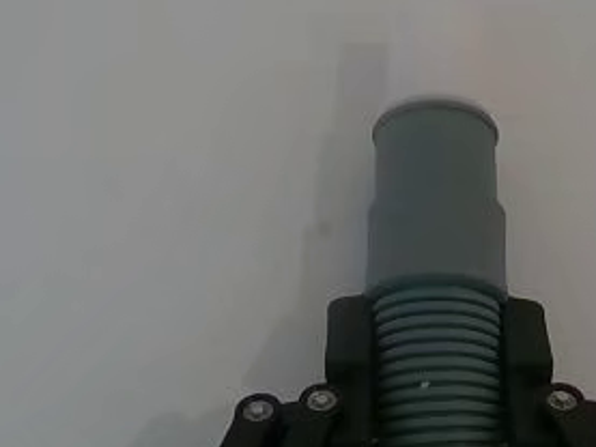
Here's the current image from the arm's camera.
[request] Give the depth of the cuff @ [440, 177] relative to the camera. Use m. Round it. Use a full sentence.
[reply] Relative to the camera, the cuff @ [440, 177] sits at a depth of 0.16 m.
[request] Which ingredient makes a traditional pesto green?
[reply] Basil.
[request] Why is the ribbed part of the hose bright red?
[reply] It isn't red; it's grey-green.
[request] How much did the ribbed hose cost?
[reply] The photo can't tell me that.
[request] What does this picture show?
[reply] A grey-green ribbed hose with a smooth cuff is held between black gripper parts against a plain, pale surface.
[request] What is the direct line distance between the cuff @ [440, 177] and the pipe @ [435, 437]? Use m. Round it. Use a full sentence.
[reply] The actual distance between the cuff @ [440, 177] and the pipe @ [435, 437] is close to 0.05 m.
[request] Can you tell how far the pipe @ [435, 437] is from the camera? Use m. Round it. Use a full sentence.
[reply] Relative to the camera, the pipe @ [435, 437] sits at a depth of 0.14 m.
[request] How far away from the viewer does the surface at [106, 342] sit? Use m. Round it. Use a full sentence.
[reply] The picture puts the surface at [106, 342] at a depth of 0.17 m.
